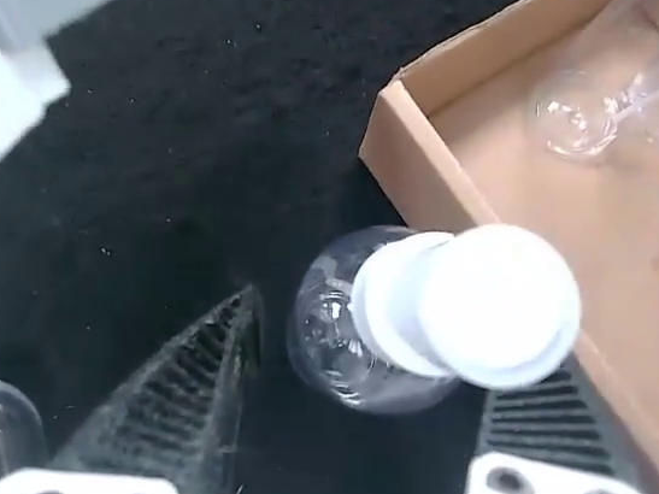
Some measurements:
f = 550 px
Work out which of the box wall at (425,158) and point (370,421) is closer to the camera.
the box wall at (425,158)
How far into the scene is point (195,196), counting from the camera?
204 mm
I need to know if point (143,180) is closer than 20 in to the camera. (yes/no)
yes
